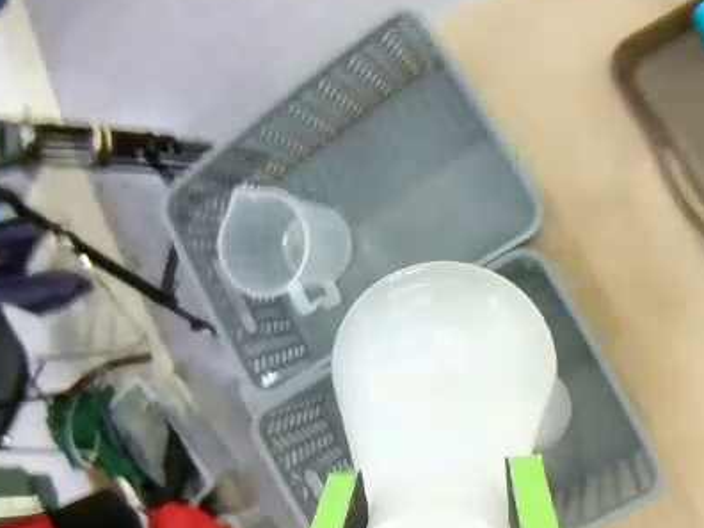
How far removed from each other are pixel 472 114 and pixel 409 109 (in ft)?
0.212

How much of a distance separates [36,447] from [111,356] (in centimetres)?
54.8

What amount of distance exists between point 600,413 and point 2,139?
3.367 ft

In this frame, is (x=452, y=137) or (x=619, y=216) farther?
(x=452, y=137)

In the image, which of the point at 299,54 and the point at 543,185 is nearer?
the point at 543,185

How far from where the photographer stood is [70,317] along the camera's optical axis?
2.040 m

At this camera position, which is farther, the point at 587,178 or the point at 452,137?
the point at 452,137

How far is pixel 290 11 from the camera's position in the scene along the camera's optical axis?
175.0 cm

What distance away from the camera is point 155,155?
1.379m

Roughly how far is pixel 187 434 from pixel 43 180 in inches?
42.56

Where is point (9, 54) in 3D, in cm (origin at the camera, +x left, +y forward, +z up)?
(135.0, 223.0, 85.5)

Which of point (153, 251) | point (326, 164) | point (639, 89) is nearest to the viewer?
point (639, 89)

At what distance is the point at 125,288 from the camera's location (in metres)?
1.935

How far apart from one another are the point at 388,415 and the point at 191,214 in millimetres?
500

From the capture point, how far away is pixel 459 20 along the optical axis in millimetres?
631

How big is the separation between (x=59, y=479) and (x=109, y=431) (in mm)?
487

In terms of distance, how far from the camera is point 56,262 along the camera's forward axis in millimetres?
2044

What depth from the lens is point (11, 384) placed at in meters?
1.602

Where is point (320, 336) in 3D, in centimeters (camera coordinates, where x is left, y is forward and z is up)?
(3.3, 68.1, -7.7)

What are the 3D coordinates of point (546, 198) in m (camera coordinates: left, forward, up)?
(-0.185, 0.599, 0.065)

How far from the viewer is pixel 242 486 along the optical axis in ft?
5.603

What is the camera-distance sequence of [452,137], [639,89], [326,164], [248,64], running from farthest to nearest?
[248,64]
[326,164]
[452,137]
[639,89]

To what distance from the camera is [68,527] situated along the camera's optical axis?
1.303m
